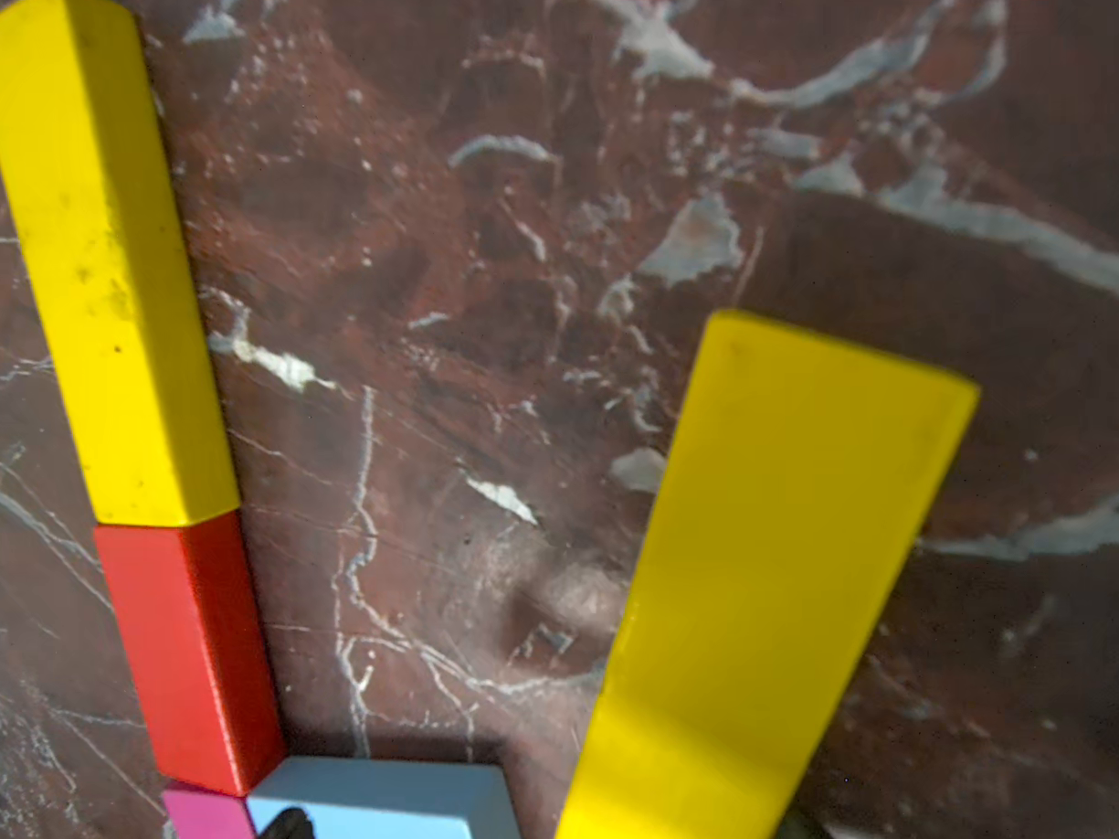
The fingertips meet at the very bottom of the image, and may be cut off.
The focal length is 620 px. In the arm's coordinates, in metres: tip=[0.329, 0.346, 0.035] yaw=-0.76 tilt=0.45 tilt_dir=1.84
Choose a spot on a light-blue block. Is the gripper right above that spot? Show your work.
Light-blue block: at (415, 825)
Spot straight below the gripper: (557, 808)
Offset right in the image ≈ -0.030 m
Offset up in the image ≈ -0.015 m
Image right, in the arm's axes = (cos(yaw), sin(yaw)) = (cos(-0.76), sin(-0.76)) = (0.725, -0.689)
Image up, in the arm's axes = (-sin(yaw), cos(yaw)) = (0.689, 0.725)
Move = offset right * image right + offset up * image up = -0.030 * (0.725, -0.689) + (-0.015) * (0.689, 0.725) = (-0.032, 0.010) m
New position = tip + move = (0.329, 0.346) + (-0.032, 0.010) = (0.297, 0.356) m
Length of the move = sqrt((-0.032)^2 + 0.010^2) = 0.034 m
Lined up (within 0.02 m)? 0.034 >= 0.02, so no
